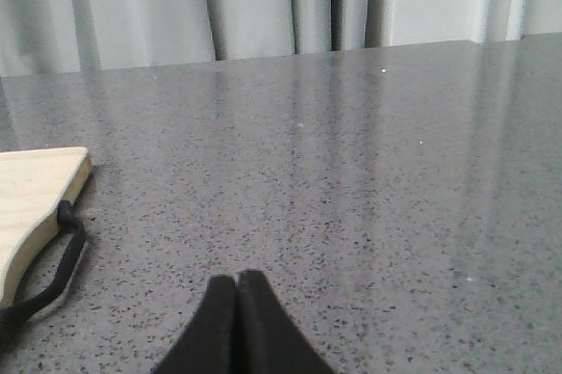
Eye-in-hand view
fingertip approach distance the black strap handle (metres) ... 0.09
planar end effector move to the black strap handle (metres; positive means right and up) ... -0.10, -0.07
